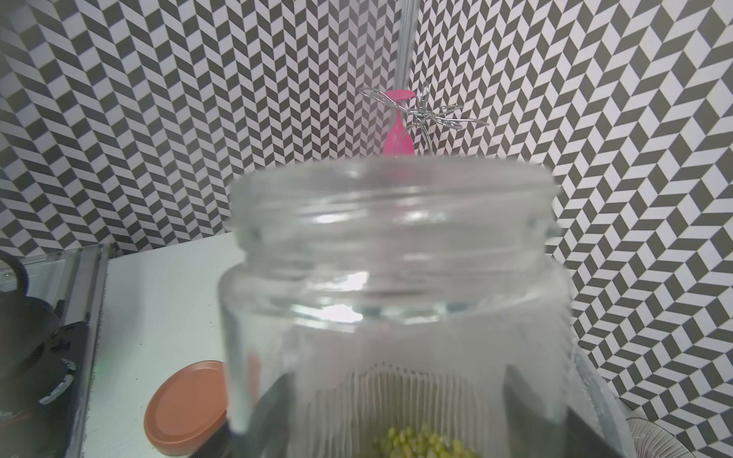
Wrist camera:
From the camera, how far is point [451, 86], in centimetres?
About 62 cm
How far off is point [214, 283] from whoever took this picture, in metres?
About 0.52 m
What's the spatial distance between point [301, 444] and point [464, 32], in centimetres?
About 71 cm
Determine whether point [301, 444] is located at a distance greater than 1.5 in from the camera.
Yes
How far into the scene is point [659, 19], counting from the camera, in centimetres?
About 33 cm
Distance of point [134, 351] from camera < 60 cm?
Yes
